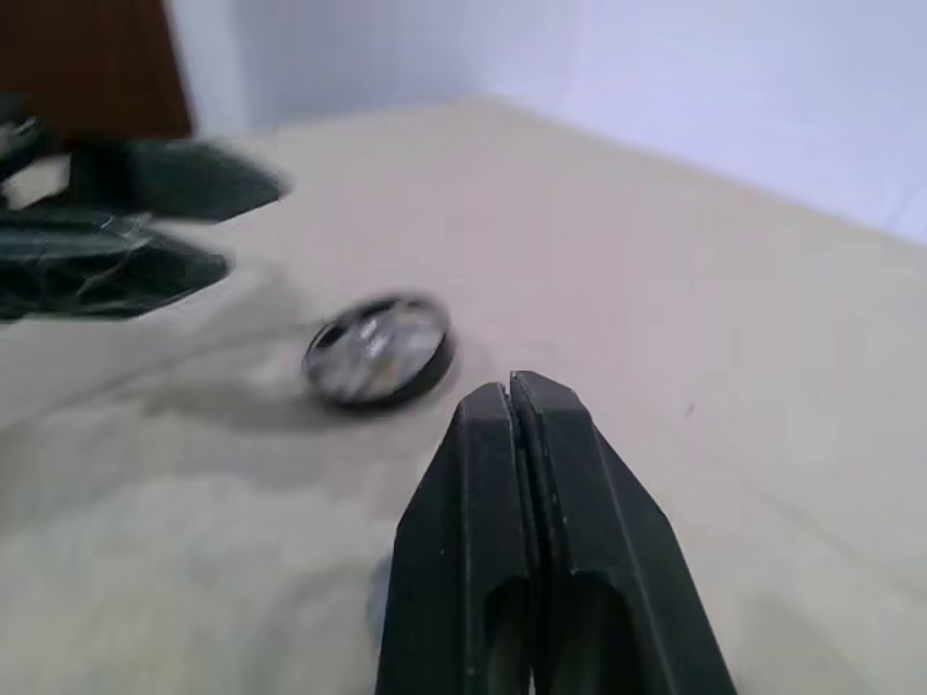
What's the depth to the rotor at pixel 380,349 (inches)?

11.6 in

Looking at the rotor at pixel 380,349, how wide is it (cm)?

7.7 cm

